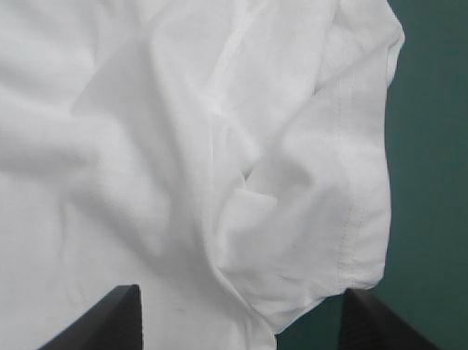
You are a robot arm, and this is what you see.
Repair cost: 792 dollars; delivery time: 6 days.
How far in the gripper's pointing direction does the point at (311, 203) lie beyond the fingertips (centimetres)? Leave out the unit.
10.8

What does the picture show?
A crumpled white cloth lies on a dark green surface, with two blurry dark gripper tips at the bottom edge.

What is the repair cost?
792 dollars

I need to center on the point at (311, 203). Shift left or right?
right

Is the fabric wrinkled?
Yes, it is.

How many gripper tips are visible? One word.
Two

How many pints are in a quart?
There are two pints in a quart.

